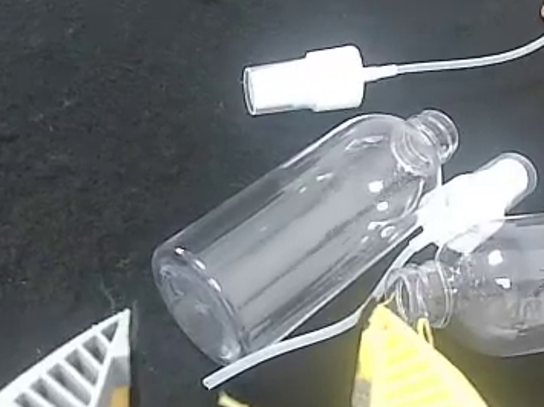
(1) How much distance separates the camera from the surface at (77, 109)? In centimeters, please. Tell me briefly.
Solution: Measured from the camera, the surface at (77, 109) is 25 centimeters away.
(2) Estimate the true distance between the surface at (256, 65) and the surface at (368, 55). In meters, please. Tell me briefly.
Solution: The 3D distance between the surface at (256, 65) and the surface at (368, 55) comes to 0.05 meters.
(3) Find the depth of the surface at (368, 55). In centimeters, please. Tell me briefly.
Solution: The z-distance from the camera to the surface at (368, 55) is 30 centimeters.
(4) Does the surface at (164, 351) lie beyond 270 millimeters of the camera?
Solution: no
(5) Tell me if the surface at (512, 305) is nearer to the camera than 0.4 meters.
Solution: yes
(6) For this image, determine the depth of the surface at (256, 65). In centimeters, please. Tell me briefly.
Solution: Measured from the camera, the surface at (256, 65) is 28 centimeters away.
